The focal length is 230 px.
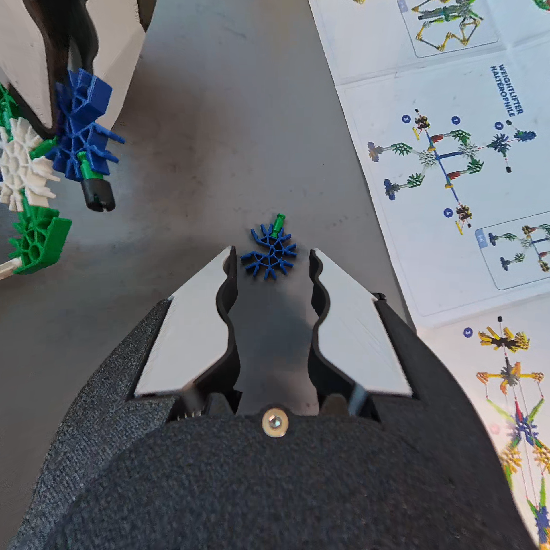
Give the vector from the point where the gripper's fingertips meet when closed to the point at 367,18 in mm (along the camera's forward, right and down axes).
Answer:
(31, 74, -190)

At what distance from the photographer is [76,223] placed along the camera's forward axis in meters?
0.157

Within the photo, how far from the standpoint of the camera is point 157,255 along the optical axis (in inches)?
6.18

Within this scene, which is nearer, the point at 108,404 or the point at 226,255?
the point at 108,404

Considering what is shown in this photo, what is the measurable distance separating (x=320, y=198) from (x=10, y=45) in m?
0.150

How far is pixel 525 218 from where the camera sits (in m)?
0.168

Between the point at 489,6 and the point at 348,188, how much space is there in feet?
0.639

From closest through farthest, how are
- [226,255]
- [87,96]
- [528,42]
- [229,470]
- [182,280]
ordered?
[229,470]
[87,96]
[226,255]
[182,280]
[528,42]

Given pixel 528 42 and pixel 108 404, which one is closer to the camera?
pixel 108 404

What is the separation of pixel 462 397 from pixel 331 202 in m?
0.135

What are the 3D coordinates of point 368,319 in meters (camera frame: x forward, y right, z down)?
(0.085, 0.034, 0.016)

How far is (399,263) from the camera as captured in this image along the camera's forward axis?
0.161m

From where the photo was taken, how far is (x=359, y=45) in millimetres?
181

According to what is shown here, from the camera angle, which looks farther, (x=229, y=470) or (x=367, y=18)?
(x=367, y=18)

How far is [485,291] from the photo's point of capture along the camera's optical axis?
0.160 meters

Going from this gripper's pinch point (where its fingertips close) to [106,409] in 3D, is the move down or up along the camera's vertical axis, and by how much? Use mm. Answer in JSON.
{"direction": "down", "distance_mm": 48}

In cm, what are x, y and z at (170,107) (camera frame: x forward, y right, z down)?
(17.0, -7.7, -12.3)

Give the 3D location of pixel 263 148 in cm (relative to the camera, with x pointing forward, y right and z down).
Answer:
(16.9, -0.8, -9.2)

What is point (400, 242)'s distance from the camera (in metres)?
0.163

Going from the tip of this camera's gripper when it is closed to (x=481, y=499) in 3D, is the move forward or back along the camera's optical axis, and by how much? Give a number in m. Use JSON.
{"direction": "back", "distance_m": 0.108}

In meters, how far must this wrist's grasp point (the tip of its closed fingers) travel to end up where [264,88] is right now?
0.129

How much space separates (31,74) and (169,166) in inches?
3.44

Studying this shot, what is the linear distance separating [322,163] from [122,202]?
145 millimetres

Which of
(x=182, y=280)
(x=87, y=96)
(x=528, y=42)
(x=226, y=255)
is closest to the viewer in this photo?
(x=87, y=96)

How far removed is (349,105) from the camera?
0.175m

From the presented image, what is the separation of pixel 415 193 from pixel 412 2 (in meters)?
0.161

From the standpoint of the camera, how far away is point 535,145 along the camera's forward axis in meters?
0.174
